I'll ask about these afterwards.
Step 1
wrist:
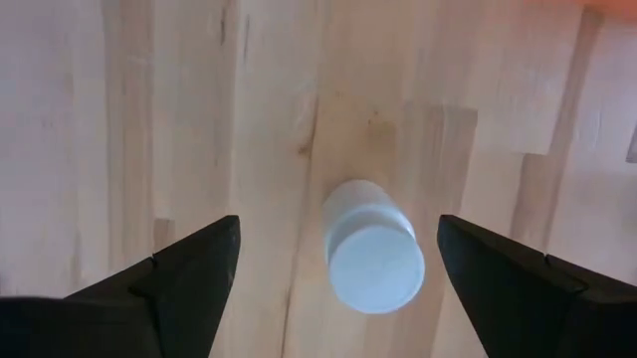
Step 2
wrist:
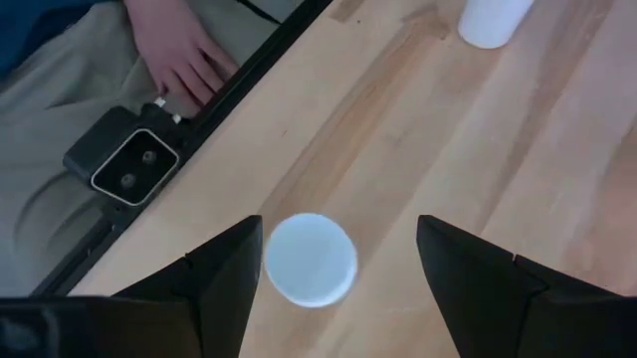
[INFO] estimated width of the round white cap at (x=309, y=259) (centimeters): 4.3
